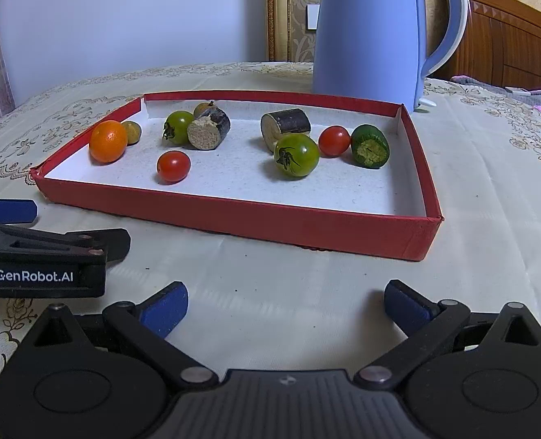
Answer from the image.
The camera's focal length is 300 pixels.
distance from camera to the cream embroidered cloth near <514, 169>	245 mm.
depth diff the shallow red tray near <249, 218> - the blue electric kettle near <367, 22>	-114 mm.
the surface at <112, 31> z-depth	885 mm.
